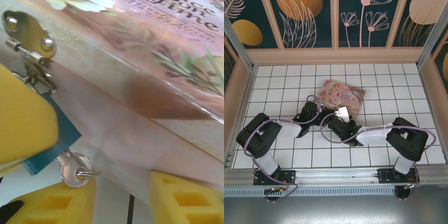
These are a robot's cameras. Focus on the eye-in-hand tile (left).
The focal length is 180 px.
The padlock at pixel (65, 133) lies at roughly 2.9 inches from the camera.
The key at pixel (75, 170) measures 0.5 inches across.
